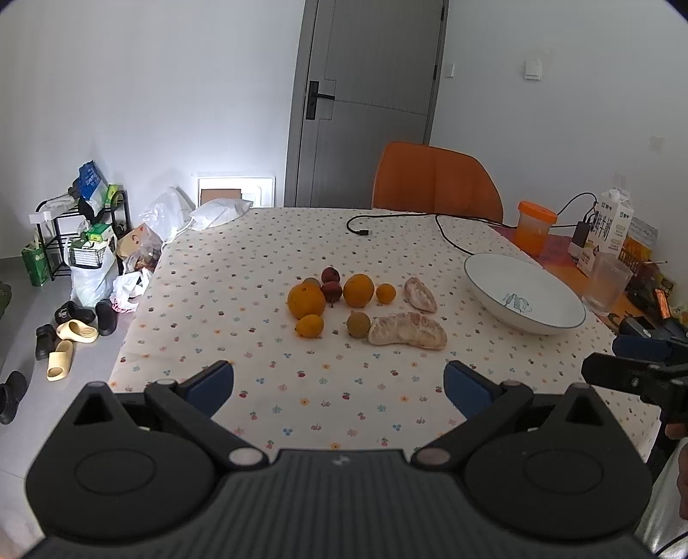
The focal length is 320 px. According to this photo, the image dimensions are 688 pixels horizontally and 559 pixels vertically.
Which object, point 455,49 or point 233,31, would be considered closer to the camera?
point 233,31

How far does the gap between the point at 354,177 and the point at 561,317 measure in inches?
65.90

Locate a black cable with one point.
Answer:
(410, 215)

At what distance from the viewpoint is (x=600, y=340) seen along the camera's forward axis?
1.230 ft

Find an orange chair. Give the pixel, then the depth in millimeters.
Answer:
[436, 183], 980 millimeters

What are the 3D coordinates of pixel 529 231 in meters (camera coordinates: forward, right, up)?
(0.639, 0.435, 0.127)

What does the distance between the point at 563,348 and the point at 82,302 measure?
76.56 inches

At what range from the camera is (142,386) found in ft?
0.767

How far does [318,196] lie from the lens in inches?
74.63

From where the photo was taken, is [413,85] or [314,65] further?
[413,85]

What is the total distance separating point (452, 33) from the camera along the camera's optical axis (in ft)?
4.584

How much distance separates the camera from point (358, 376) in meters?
0.289

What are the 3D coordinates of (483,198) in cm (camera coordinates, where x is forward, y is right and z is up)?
(96.6, 47.8, 29.8)

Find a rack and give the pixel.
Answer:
(56, 241)

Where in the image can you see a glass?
(607, 283)

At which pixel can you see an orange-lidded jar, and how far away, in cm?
[534, 227], 62.6 cm

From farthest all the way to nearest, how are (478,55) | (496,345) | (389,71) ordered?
1. (389,71)
2. (478,55)
3. (496,345)

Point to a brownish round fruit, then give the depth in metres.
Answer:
(358, 324), 0.331 metres

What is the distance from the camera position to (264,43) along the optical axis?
4.407 ft

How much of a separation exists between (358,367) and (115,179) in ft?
6.438

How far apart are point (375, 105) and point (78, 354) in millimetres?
2069

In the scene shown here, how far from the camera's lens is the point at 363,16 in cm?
135.5

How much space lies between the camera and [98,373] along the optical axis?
1049 mm
